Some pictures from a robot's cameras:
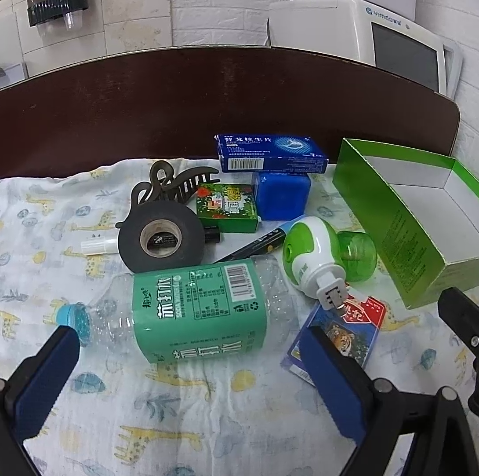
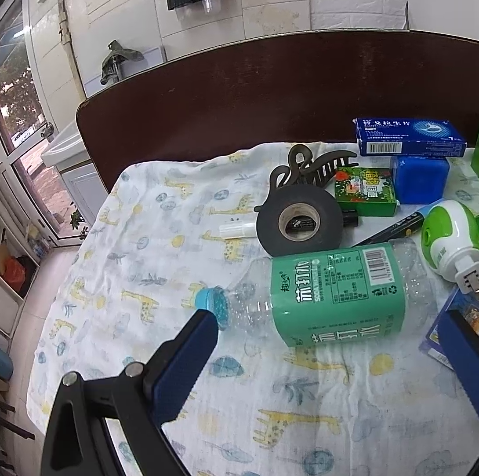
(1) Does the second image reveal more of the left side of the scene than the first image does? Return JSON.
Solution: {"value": "yes"}
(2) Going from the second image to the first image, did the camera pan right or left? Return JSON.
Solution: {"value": "right"}
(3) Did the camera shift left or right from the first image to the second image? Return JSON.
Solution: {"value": "left"}
